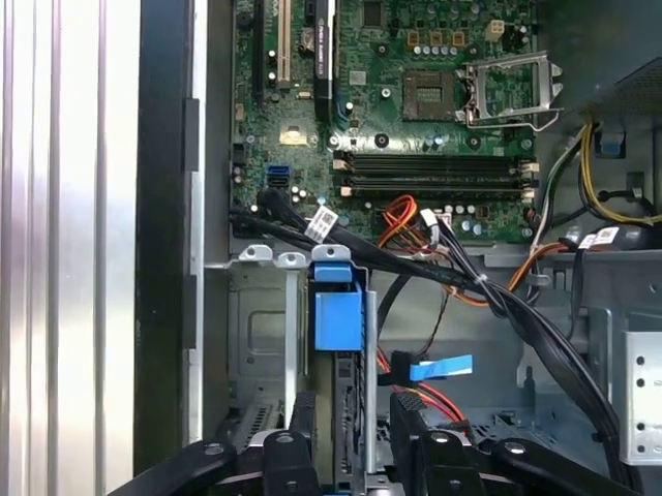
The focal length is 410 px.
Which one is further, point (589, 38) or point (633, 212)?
point (633, 212)

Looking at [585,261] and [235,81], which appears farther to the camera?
[235,81]

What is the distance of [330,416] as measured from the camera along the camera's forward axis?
0.633ft

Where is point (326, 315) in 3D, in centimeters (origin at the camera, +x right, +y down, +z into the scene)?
(-0.1, 2.9, 18.7)

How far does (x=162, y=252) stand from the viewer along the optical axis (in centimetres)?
17.0

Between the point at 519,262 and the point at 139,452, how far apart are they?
11.74 inches

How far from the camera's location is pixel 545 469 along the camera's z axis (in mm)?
100

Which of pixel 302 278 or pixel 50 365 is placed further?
pixel 50 365

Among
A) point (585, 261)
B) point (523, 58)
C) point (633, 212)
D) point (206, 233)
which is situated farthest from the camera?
point (633, 212)

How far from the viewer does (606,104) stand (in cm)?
28.3

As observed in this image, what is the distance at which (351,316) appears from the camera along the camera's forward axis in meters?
0.188

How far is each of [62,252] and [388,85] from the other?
305mm

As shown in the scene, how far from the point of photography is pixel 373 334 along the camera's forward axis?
19.7cm

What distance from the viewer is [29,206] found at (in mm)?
343

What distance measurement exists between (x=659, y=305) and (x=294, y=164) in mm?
251

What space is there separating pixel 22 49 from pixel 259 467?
16.12 inches

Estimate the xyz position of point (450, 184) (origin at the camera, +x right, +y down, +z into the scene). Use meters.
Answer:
(0.096, -0.054, 0.323)

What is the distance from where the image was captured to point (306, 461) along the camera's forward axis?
9.9 cm

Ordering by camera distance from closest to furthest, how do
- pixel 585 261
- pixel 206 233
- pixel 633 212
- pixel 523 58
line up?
pixel 206 233 → pixel 585 261 → pixel 523 58 → pixel 633 212

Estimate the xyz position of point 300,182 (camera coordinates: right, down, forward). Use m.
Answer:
(-0.022, -0.056, 0.329)

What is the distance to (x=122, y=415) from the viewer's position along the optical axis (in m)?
0.342

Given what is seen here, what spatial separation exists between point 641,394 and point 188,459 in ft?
0.646

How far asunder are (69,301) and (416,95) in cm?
33.4
